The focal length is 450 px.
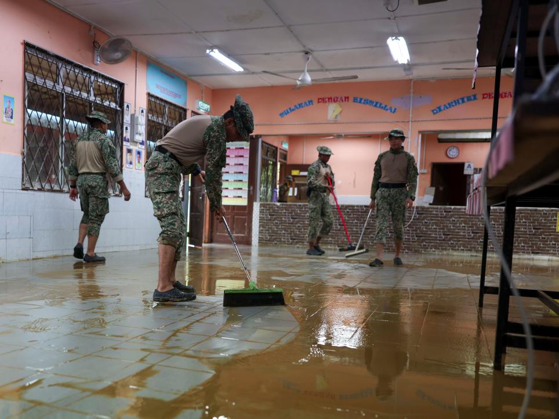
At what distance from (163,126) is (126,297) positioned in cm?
562

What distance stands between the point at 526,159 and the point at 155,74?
7882mm

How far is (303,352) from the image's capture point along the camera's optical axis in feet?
6.72

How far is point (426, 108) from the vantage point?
28.3ft

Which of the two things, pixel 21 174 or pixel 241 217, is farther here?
pixel 241 217

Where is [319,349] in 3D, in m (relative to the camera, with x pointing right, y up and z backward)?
(0.18, -0.65, -2.10)

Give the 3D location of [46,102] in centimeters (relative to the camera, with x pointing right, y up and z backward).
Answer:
(-297, 136, -576)

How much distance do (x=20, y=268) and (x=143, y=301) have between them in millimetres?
2369

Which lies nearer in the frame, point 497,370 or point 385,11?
point 497,370

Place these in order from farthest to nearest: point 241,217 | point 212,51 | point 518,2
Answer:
point 241,217 → point 212,51 → point 518,2

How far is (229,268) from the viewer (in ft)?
16.8

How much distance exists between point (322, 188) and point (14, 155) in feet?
13.4

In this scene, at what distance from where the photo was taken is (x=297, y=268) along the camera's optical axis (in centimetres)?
530

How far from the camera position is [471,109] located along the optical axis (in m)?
8.37

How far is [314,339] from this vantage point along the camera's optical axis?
7.46ft

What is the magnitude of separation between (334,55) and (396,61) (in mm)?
1062

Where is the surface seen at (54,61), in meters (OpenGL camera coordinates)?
(-2.92, 1.93, -5.87)

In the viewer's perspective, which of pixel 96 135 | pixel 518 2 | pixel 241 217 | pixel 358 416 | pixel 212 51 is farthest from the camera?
pixel 241 217

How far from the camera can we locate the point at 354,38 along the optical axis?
692 cm

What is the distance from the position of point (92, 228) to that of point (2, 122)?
61.0 inches

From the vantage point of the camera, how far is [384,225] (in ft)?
18.3

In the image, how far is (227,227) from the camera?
3448mm

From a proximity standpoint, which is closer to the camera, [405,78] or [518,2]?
[518,2]
